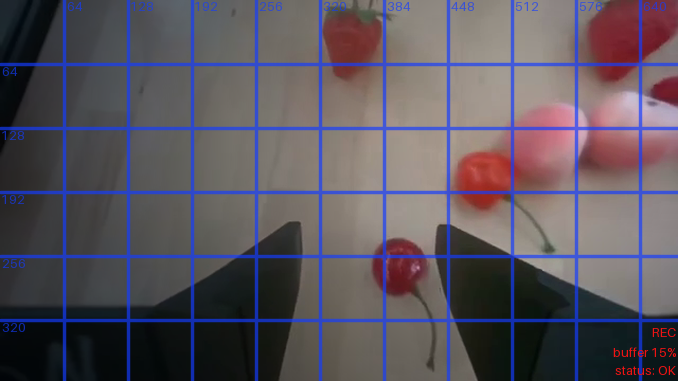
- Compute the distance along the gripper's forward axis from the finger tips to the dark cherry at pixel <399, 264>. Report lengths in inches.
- Approx. 1.2 in
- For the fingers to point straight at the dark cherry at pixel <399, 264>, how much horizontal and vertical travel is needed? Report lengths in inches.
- Right: 0.6 in, down: 1.0 in
